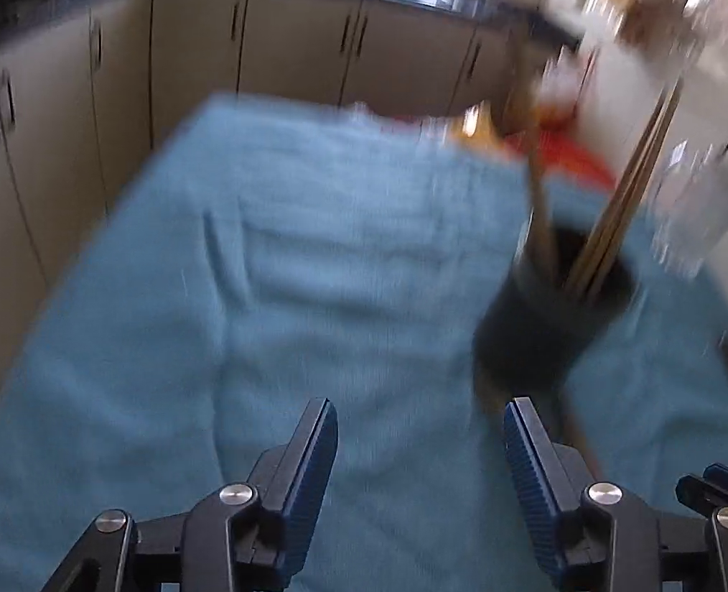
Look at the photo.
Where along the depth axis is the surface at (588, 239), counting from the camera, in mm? Around 266 mm.
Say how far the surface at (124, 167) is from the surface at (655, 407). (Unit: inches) Just about 65.3 in.
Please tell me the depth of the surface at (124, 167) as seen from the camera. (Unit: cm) Depth: 139.0 cm.
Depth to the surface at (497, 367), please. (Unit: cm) Roughly 28.8 cm from the viewpoint.
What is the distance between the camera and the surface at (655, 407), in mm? About 299 mm from the camera.
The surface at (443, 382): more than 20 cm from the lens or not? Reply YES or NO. YES
